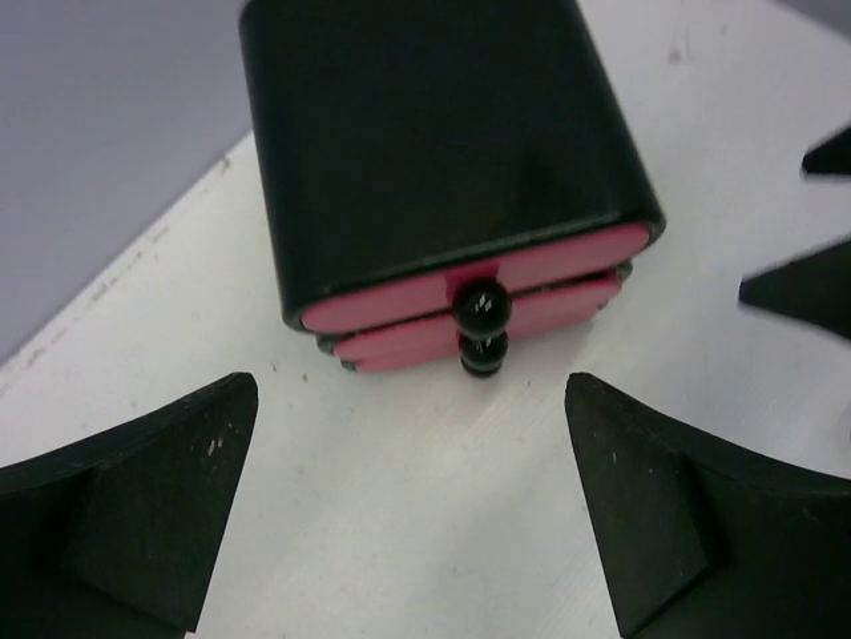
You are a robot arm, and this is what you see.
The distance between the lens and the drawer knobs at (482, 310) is 24.9 centimetres.
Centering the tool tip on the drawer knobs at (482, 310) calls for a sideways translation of 3.1 centimetres right.
